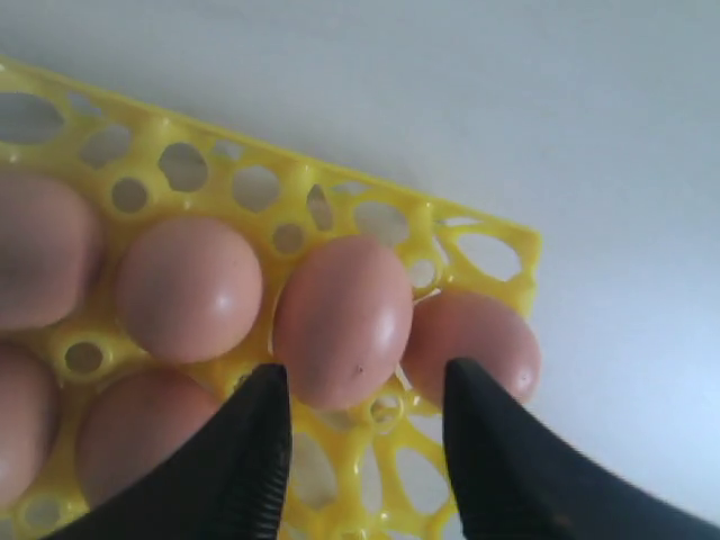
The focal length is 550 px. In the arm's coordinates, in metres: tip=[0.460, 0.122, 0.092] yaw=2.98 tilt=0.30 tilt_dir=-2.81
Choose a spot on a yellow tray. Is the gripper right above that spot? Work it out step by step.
Yellow tray: at (149, 163)
Going straight down, the gripper lands at: (330, 346)
Error right in the picture ≈ -0.046 m
Error up in the picture ≈ 0.046 m
Picture right, in the arm's axes = (cos(yaw), sin(yaw)) = (cos(2.98), sin(2.98)) = (-0.987, 0.161)
Picture up, in the arm's axes = (-sin(yaw), cos(yaw)) = (-0.161, -0.987)
Move = error right × picture right + error up × picture up = -0.046 × (-0.987, 0.161) + 0.046 × (-0.161, -0.987) = (0.038, -0.053) m
Goal = tip + move = (0.460, 0.122) + (0.038, -0.053) = (0.498, 0.069) m
Length of the move = √(0.038² + (-0.053)²) = 0.065 m
Lined up (within 0.02 m)? 0.065 ≥ 0.02, so no
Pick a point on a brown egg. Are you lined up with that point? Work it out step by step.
Brown egg: at (343, 315)
Going straight down, the gripper lands at: (330, 346)
Error right in the picture ≈ 0.004 m
Error up in the picture ≈ 0.009 m
Picture right, in the arm's axes = (cos(yaw), sin(yaw)) = (cos(2.98), sin(2.98)) = (-0.987, 0.161)
Picture up, in the arm's axes = (-sin(yaw), cos(yaw)) = (-0.161, -0.987)
Move = error right × picture right + error up × picture up = 0.004 × (-0.987, 0.161) + 0.009 × (-0.161, -0.987) = (-0.005, -0.008) m
Goal = tip + move = (0.460, 0.122) + (-0.005, -0.008) = (0.455, 0.114) m
Length of the move = √((-0.005)² + (-0.008)²) = 0.009 m
Lined up (within 0.02 m)? 0.009 < 0.02, so yes
